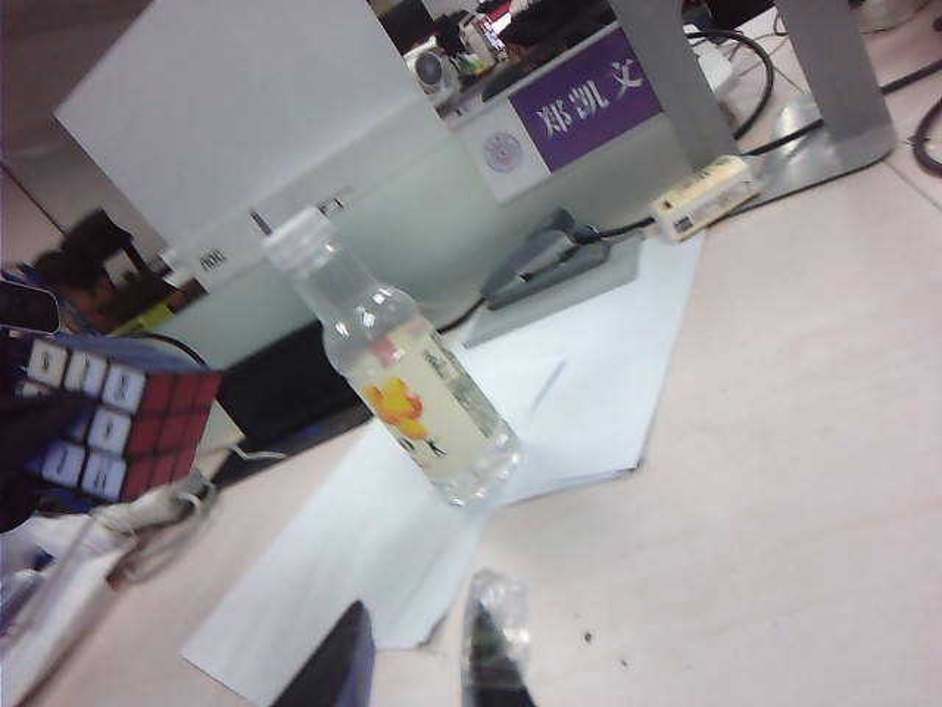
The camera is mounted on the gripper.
Operator: What advance is still needed to bring the fingertips level with the bottle @ x=393, y=360 in metres? Format: JSON
Robot: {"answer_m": 0.267}
Operator: Is the bottle @ x=393, y=360 left or right of the robot hand? Format: JSON
Robot: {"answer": "left"}
